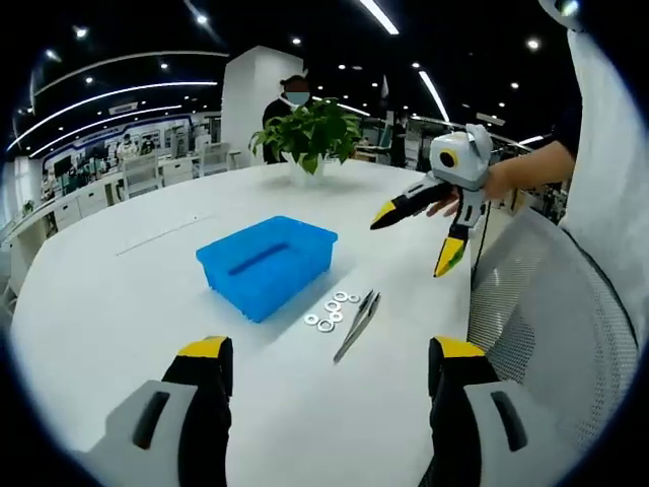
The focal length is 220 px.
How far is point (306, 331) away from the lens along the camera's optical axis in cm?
21.3

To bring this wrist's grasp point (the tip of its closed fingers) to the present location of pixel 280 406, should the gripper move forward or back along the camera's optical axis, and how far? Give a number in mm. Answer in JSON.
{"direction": "forward", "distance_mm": 19}

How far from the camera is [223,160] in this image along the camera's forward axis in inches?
101.41

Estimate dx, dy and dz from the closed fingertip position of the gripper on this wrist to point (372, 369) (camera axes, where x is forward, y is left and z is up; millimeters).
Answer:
(58, -37, -60)

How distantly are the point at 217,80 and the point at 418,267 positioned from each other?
17.607ft

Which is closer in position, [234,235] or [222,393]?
[222,393]

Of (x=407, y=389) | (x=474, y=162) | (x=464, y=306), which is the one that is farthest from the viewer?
(x=464, y=306)

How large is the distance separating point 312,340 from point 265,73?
3.730 metres

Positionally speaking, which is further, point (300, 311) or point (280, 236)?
point (280, 236)

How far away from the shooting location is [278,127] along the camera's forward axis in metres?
0.656

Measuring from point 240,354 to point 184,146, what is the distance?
3.518 m

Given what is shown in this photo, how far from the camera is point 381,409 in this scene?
13.6 cm

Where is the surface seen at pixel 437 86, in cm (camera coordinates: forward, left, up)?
(325.4, -234.9, 340.7)

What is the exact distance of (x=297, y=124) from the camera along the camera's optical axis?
65.0cm

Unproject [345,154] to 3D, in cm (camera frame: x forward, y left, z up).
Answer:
(72.5, -5.8, 32.2)

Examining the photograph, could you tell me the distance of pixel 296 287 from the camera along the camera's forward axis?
0.259m

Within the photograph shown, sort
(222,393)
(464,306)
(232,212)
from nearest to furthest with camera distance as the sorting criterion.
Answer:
(222,393) < (464,306) < (232,212)

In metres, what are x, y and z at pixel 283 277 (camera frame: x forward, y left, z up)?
(0.226, 0.049, -0.036)

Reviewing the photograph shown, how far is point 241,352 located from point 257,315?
4.5 centimetres

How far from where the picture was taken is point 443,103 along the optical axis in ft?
12.785

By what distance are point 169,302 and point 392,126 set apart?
2.181 metres

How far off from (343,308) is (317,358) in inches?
3.02

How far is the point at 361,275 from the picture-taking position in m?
0.312

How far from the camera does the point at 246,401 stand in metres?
0.133

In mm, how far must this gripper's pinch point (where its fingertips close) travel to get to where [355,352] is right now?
93

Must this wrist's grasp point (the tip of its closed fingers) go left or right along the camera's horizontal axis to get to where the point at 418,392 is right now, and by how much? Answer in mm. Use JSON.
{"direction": "right", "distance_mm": 77}

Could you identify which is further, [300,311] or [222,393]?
[300,311]
